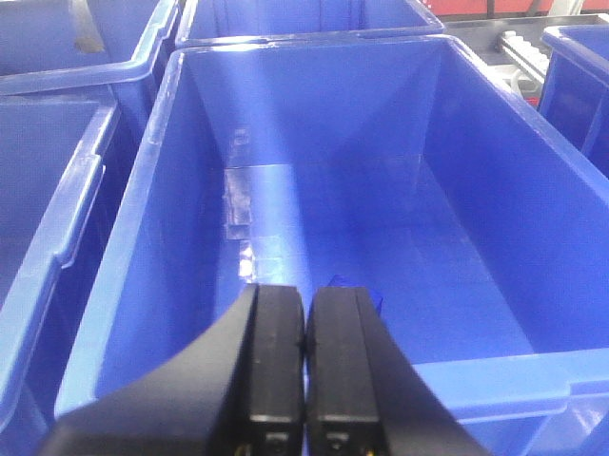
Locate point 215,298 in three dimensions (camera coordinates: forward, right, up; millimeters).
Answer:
(475, -79, -92)

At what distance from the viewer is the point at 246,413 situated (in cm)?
7.8

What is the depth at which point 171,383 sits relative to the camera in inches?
2.93

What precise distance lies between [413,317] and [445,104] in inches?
10.92

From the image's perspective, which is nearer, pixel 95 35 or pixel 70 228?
pixel 70 228

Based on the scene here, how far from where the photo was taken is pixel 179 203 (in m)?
0.444

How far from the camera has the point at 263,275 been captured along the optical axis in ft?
1.634

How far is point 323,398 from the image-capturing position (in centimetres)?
7.8

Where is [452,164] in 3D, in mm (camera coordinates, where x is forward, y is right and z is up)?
(573, 192, 52)

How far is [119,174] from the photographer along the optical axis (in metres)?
0.446

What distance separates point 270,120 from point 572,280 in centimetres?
39.6

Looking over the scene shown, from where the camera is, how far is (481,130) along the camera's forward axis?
494mm

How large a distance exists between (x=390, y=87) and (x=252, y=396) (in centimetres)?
57.7

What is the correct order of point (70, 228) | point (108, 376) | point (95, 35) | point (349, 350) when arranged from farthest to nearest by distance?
point (95, 35) > point (70, 228) > point (108, 376) > point (349, 350)

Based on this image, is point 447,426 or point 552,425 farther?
point 552,425

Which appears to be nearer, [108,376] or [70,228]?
[108,376]

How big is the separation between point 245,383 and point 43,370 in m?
0.245

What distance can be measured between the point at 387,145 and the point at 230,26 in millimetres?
492

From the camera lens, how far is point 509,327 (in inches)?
17.18

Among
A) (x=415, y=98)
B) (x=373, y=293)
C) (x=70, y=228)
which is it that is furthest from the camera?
(x=415, y=98)

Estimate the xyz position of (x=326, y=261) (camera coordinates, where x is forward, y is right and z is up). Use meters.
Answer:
(0.514, 0.036, -0.060)

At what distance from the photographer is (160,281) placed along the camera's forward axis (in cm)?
35.5

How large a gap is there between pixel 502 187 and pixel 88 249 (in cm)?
37.2
